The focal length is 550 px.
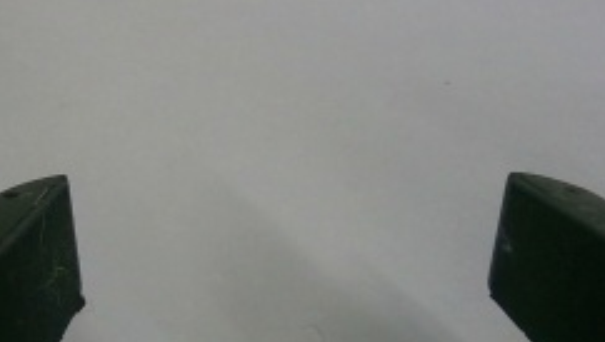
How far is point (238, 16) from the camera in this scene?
0.20 metres

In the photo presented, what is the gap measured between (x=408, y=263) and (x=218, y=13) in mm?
121

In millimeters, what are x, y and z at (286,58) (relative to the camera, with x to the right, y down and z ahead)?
(-6, -38, 188)

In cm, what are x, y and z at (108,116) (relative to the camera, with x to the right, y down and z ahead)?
(-6.7, -1.9, 18.4)

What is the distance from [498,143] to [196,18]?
11.8 cm

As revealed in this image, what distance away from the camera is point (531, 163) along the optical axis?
15.3cm

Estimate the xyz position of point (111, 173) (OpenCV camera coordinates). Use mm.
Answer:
(-61, 1, 169)

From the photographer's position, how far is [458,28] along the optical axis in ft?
0.61

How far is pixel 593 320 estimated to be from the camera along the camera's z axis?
3.09 inches

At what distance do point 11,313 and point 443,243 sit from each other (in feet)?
0.34

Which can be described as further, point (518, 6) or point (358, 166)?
point (518, 6)

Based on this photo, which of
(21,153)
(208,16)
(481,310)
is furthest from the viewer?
(208,16)

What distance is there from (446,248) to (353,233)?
24 mm

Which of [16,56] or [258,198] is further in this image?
[16,56]

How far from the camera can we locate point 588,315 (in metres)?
0.08

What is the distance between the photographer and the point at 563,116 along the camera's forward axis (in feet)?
0.53

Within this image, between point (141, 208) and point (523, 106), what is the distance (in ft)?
0.38

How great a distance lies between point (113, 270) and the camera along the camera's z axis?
14.8 centimetres

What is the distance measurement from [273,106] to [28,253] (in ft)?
0.36

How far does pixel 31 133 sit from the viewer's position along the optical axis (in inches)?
7.24

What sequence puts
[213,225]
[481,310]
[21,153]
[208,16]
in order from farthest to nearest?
1. [208,16]
2. [21,153]
3. [213,225]
4. [481,310]

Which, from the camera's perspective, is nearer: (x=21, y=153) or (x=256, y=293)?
(x=256, y=293)

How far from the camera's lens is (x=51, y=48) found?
0.21 m
